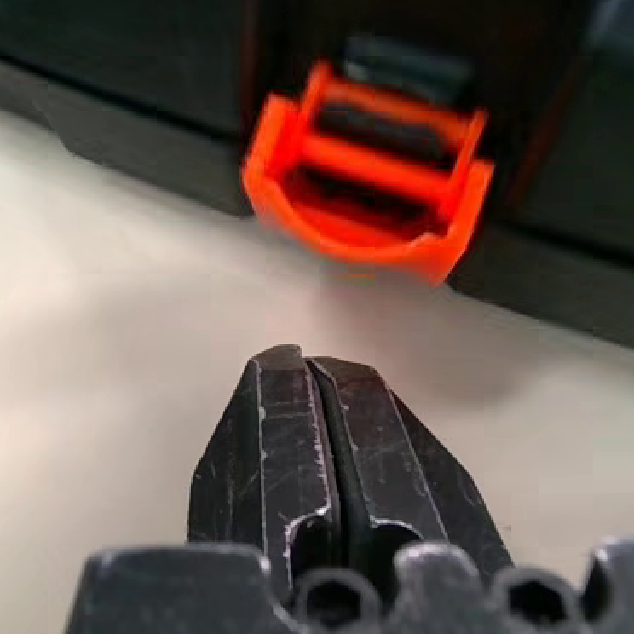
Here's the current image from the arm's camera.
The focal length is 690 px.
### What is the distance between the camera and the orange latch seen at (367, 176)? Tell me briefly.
About 8.8 centimeters.

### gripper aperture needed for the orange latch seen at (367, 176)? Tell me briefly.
3.0 centimeters wide.

